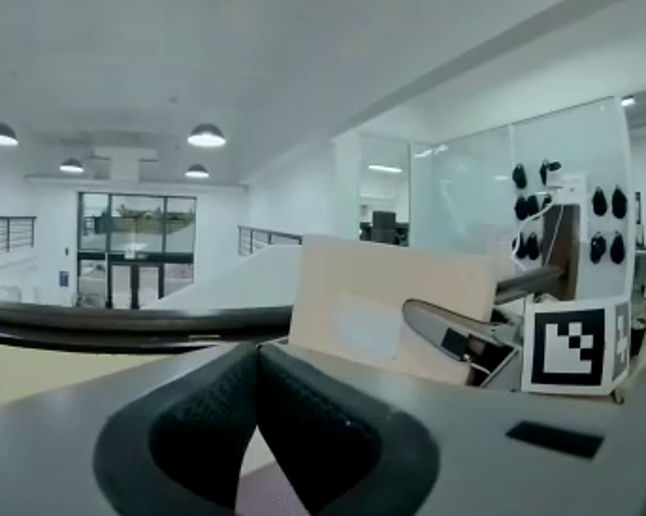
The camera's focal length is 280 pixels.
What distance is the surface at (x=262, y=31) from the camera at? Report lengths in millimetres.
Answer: 2789 mm
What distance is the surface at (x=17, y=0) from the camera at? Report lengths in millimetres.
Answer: 1123 mm
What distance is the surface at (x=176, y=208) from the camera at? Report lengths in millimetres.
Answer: 5576 mm
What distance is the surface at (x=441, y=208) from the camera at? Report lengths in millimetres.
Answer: 4097 mm
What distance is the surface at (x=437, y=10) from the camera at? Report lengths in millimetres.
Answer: 1411 mm
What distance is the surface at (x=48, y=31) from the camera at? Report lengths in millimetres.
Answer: 1738 mm
